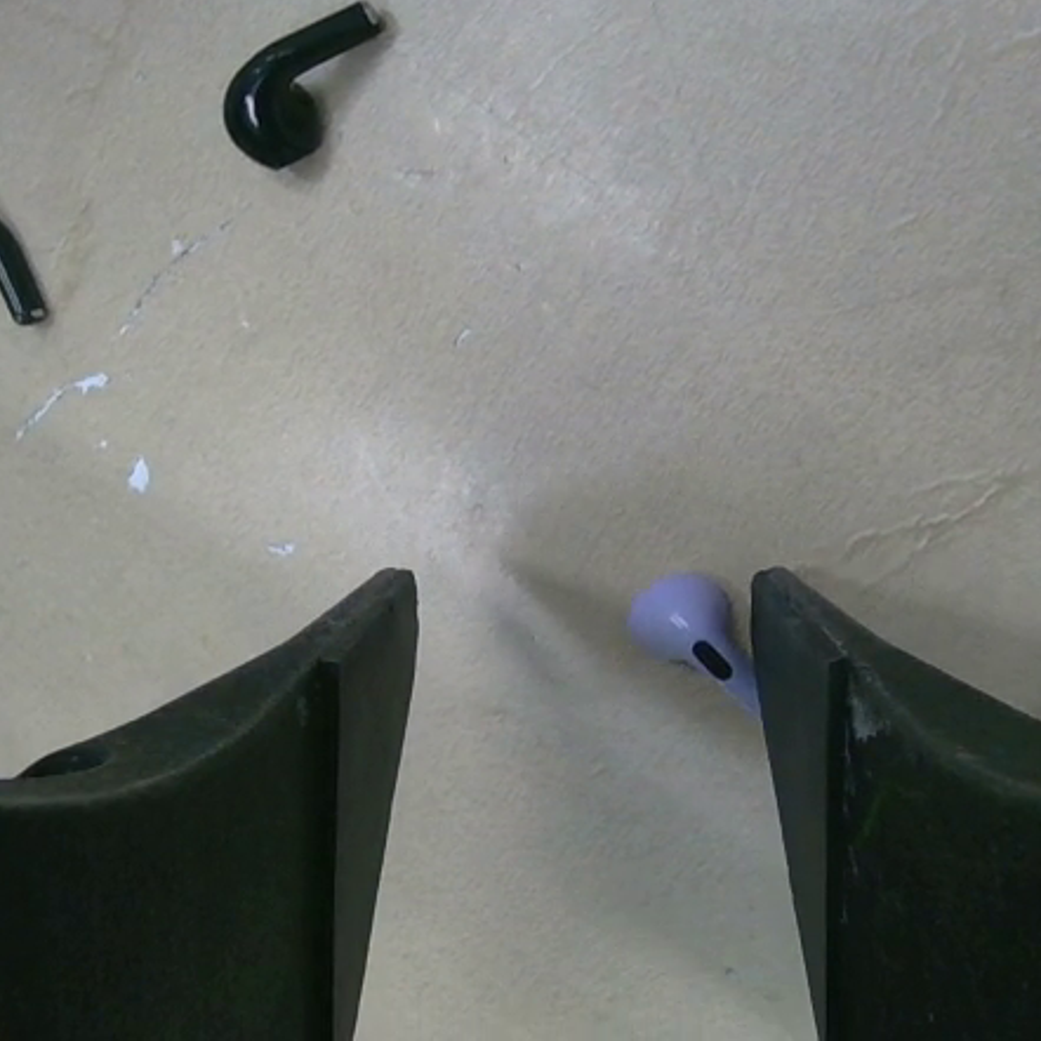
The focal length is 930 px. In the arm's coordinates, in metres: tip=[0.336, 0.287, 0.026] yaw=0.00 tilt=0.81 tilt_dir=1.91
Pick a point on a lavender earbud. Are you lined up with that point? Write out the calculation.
Lavender earbud: pixel (688, 625)
Where the gripper would land if it went straight down: (607, 569)
Gap right in the picture ~ 0.015 m
Gap up in the picture ~ -0.008 m
Picture right, in the arm's axes = (cos(yaw), sin(yaw)) = (cos(0.00), sin(0.00)) = (1.000, 0.000)
Picture up, in the arm's axes = (-sin(yaw), cos(yaw)) = (0.000, 1.000)
Move = gap right * picture right + gap up * picture up = 0.015 * (1.000, 0.000) + (-0.008) * (0.000, 1.000) = (0.015, -0.008) m
Goal = tip + move = (0.336, 0.287) + (0.015, -0.008) = (0.351, 0.279) m
Distance to move = sqrt(0.015**2 + (-0.008)**2) = 0.017 m
Lined up (within 0.02 m)? 0.017 < 0.02, so yes
